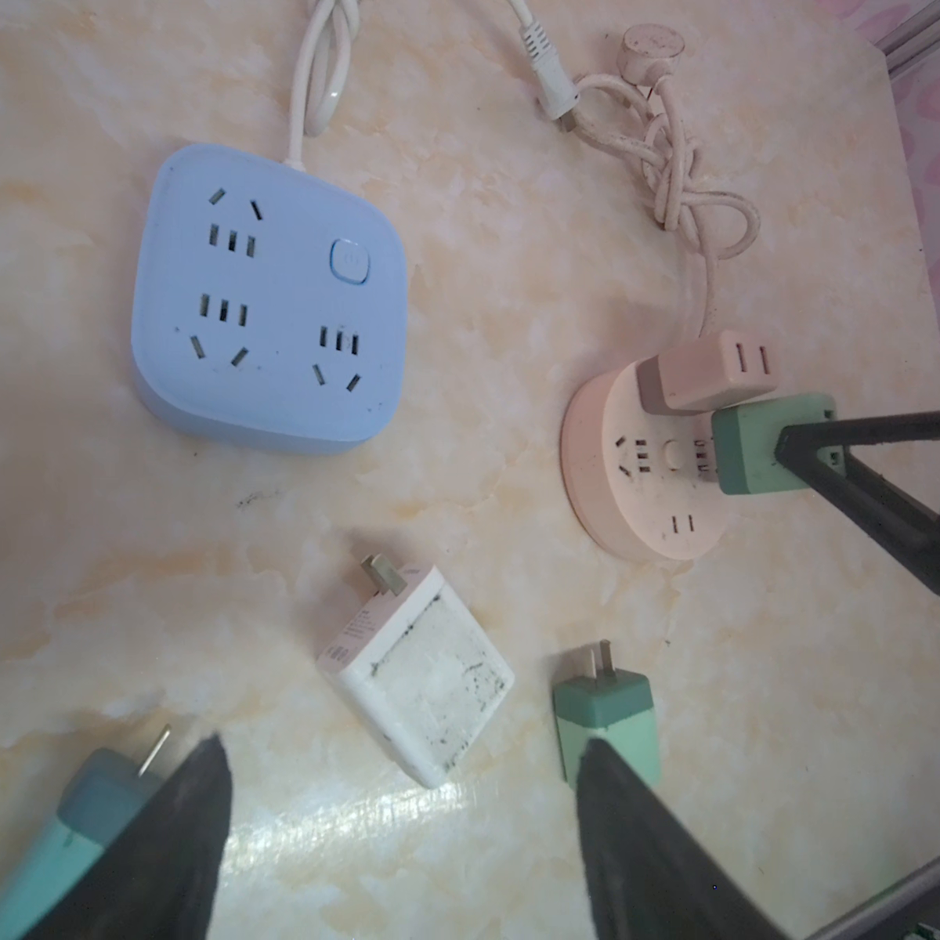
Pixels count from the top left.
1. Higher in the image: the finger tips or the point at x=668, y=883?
the finger tips
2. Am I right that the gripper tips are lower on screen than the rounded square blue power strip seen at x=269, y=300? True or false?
true
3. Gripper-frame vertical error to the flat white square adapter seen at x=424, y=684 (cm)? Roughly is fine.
6 cm down
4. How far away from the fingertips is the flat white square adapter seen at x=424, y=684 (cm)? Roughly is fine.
about 10 cm
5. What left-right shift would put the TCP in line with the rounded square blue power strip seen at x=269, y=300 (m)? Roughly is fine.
0.05 m left
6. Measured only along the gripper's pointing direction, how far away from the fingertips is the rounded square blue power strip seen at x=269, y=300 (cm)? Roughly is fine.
about 13 cm
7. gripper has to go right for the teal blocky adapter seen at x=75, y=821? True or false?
false
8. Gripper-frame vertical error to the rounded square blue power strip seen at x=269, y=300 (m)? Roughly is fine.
0.05 m up
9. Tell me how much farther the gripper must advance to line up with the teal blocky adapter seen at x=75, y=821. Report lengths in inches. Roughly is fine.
about 1 in
